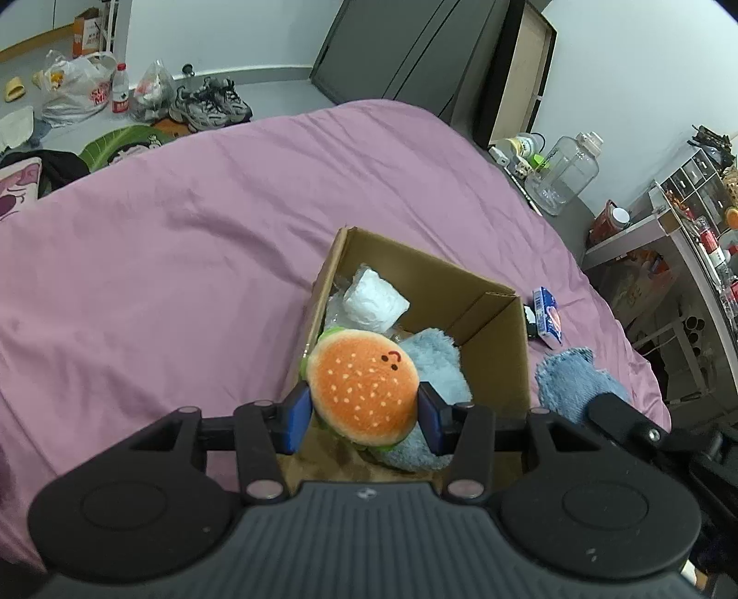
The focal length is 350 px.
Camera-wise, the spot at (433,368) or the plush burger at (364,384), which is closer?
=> The plush burger.
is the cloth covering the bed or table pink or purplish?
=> yes, it's a pinkish purple.
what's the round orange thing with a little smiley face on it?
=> a plush burger
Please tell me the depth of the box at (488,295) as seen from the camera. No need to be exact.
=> Roughly 10in.
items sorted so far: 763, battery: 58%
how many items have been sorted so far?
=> 763 items have been sorted so far.
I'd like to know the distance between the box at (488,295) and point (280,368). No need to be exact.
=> Roughly 7in.
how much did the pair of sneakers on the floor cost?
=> can't tell from the photo
